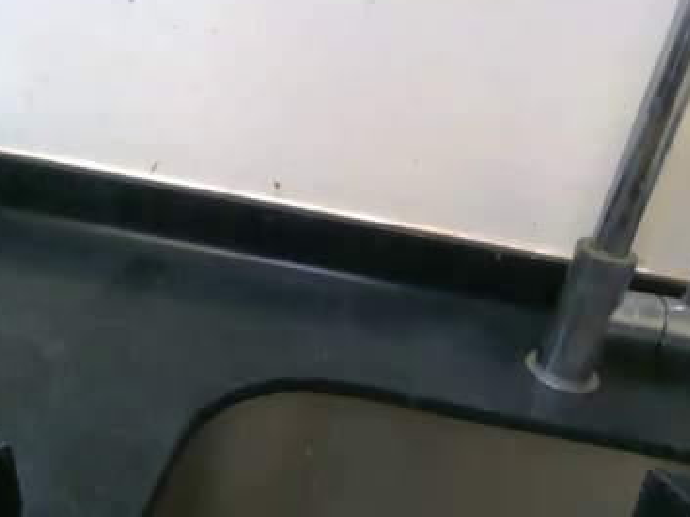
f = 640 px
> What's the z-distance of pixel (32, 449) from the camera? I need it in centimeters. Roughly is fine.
About 30 centimeters.
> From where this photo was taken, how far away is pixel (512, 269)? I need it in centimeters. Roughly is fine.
About 49 centimeters.
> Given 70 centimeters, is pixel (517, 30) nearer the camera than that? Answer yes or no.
Yes.
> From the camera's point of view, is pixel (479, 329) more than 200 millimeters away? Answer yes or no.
Yes.
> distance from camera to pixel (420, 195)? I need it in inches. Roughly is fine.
About 19 inches.
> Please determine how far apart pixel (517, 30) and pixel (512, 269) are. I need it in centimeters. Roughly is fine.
About 17 centimeters.
